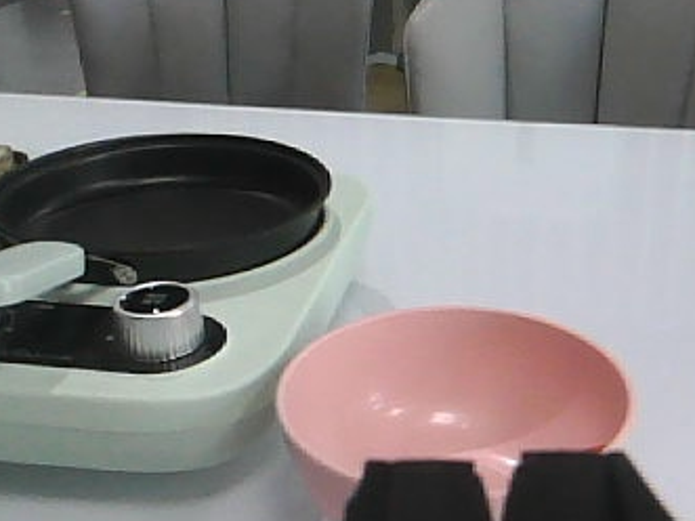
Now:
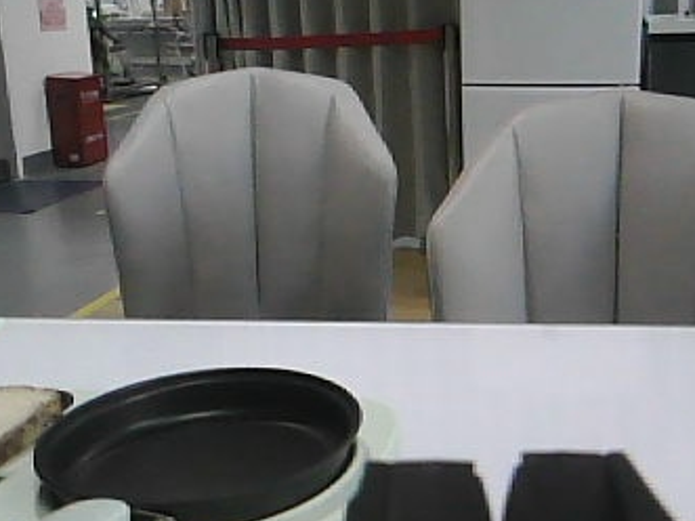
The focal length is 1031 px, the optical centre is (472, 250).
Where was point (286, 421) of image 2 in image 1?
[252, 188]
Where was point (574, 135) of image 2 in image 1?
out of view
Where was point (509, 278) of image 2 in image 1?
[487, 78]
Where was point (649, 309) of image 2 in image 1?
[631, 115]
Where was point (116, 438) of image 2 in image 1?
[72, 194]
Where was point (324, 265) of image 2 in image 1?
[297, 67]
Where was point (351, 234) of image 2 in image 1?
[326, 34]
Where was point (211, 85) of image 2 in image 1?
out of view
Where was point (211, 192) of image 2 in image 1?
out of view
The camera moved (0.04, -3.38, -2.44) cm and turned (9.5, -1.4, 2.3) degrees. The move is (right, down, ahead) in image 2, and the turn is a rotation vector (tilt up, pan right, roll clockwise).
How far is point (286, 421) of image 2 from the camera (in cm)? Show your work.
In image 1: (252, 188)
Lens distortion: small
Without the rotation = (252, 188) rotated by (-9.5, 1.4, -2.3) degrees = (278, 368)
Parallax in y = 368 - 421 = -53 px
Pixels from centre = 368 - 250 = 118 px
Depth = (focal length * move down - pixels from centre * move ahead) / parallax = (1031 * (-3.38) - 118 * (-2.44)) / (-53) = (-3484.78 - (-287.92)) / (-53) = -3196.86 / (-53) = 60.3 cm
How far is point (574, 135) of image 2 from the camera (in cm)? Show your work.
In image 1: out of view, so can't triangulate
Depth ~ 139.9 cm
